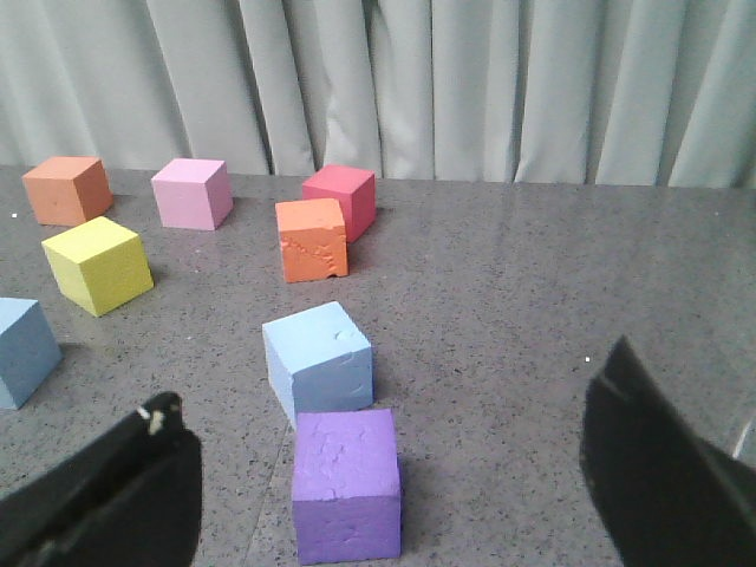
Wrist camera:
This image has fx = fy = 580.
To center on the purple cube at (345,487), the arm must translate left.
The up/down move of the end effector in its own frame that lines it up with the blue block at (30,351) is 15 cm down.
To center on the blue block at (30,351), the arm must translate left.
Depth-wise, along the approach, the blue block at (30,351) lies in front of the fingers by 30 cm.
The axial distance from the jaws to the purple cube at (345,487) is 15 cm.
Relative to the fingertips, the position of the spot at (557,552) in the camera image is lower.
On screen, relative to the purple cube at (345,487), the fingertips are higher.
